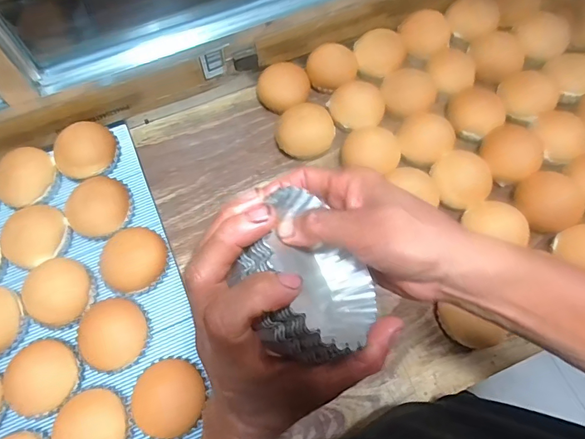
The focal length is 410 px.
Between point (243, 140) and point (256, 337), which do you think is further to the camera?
point (243, 140)

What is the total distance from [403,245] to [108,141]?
0.550 meters

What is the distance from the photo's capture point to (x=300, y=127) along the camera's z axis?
66.5 cm

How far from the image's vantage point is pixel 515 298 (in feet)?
0.846

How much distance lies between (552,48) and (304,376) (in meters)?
0.782

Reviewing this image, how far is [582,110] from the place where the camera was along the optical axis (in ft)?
2.303

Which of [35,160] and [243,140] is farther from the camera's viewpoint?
[243,140]

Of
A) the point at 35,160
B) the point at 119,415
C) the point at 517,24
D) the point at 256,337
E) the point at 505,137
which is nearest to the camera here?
the point at 256,337

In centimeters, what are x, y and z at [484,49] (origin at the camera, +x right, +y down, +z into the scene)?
(34.6, -30.6, 75.0)

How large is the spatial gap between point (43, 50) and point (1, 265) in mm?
364

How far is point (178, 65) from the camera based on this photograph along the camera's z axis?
65.6 cm

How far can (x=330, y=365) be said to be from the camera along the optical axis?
9.08 inches

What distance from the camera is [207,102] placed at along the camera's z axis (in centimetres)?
74.1

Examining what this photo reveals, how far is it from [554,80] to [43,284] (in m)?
0.868

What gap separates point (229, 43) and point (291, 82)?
12.4cm

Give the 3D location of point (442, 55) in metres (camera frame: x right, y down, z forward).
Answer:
(0.261, -0.286, 0.720)

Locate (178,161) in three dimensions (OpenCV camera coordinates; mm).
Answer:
(-202, -103, 710)

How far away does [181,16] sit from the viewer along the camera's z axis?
706 mm

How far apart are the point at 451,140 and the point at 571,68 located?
10.61 inches

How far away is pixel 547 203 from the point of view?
2.115ft

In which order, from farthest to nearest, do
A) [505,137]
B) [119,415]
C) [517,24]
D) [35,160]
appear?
[517,24], [505,137], [35,160], [119,415]

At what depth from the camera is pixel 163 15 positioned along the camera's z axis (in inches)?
28.11

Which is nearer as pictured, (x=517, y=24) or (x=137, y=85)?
(x=137, y=85)
